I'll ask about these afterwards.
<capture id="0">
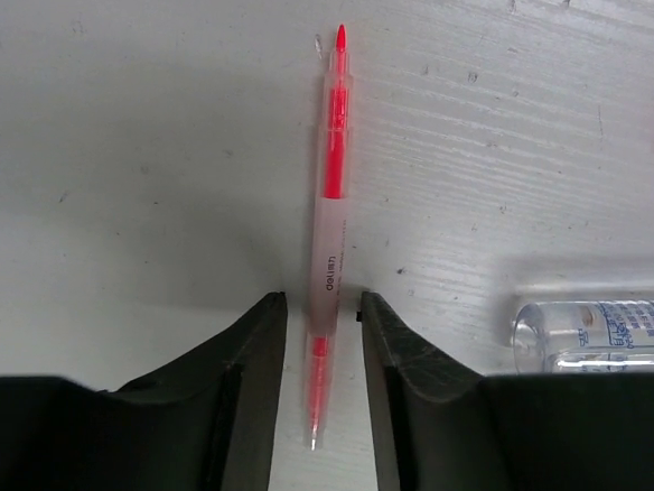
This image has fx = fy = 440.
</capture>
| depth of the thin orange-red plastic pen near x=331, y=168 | 5 inches |
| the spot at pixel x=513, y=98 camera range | 5 inches |
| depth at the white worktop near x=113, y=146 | 5 inches |
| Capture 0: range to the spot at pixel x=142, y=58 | 5 inches |
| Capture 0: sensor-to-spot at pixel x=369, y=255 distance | 6 inches |
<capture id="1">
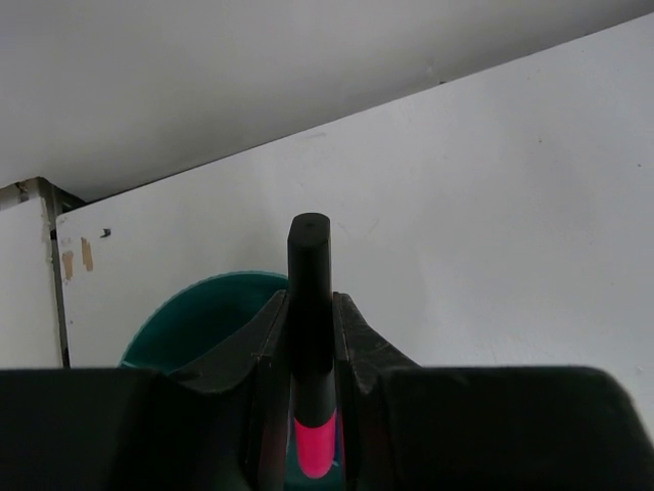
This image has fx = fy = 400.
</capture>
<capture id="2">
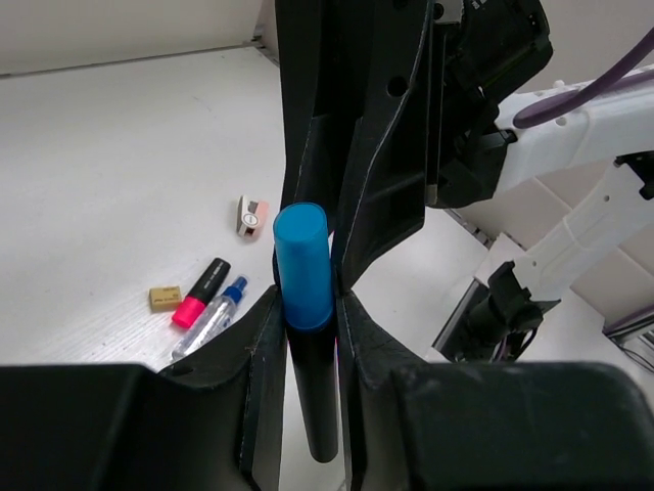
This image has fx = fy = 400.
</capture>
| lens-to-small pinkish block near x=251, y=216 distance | 22 inches |
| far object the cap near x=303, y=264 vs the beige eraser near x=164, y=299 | the beige eraser |
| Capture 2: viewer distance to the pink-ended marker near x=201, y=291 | 18 inches |
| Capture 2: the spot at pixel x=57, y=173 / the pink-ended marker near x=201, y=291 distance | 10 inches |
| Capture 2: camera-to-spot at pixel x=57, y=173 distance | 20 inches |
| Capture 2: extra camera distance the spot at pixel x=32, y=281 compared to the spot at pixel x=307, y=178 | 11 inches |
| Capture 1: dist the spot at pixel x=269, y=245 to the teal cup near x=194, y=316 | 4 inches |
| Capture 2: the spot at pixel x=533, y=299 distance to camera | 21 inches |
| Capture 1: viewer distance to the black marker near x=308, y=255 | 4 inches |
